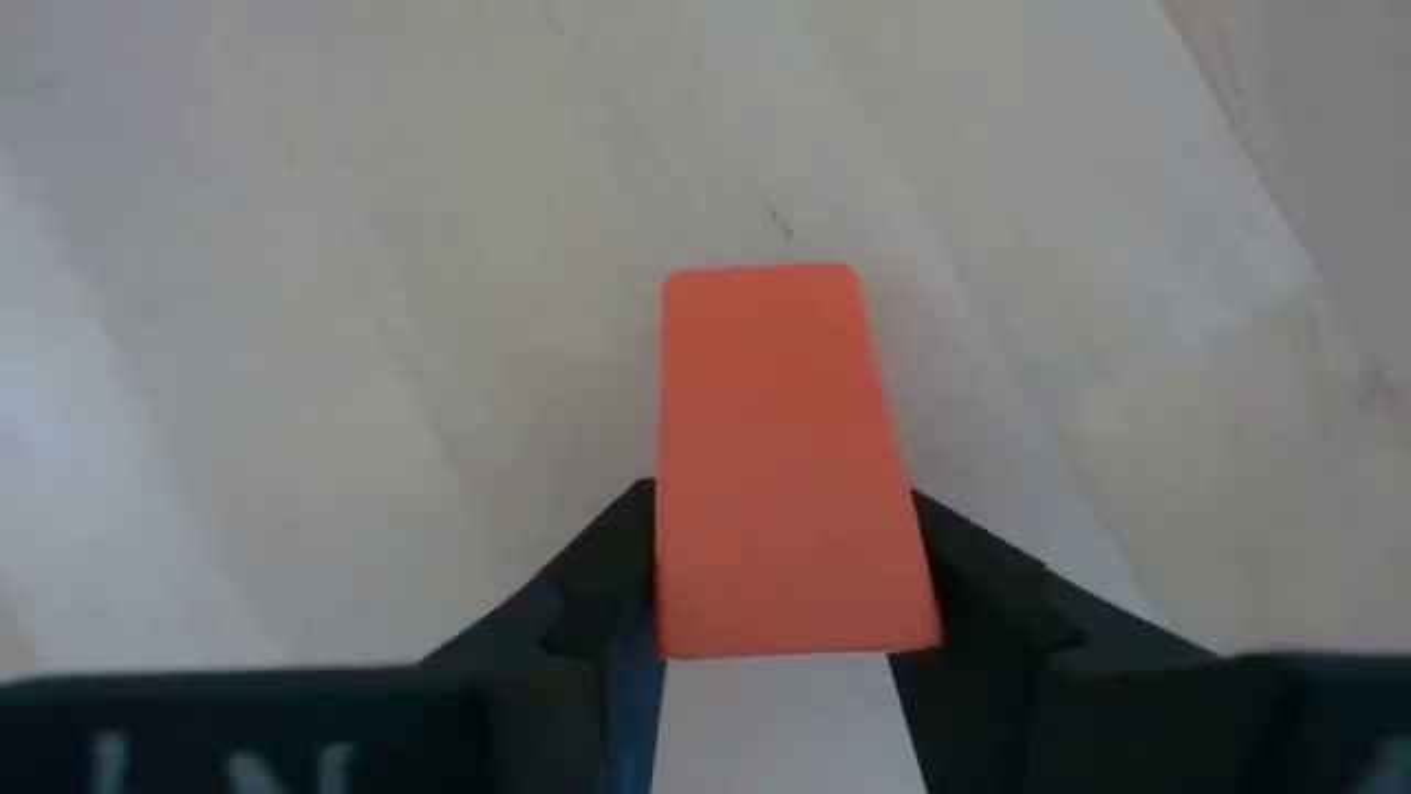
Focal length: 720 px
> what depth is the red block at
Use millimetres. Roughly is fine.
approx. 82 millimetres
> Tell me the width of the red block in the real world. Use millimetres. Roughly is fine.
approx. 28 millimetres
